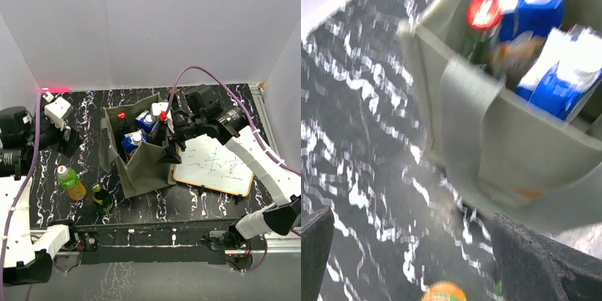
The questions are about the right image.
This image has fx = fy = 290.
### How far are the tips of the gripper jaws from the bag seen at <516, 148>? Use m.
about 0.129 m

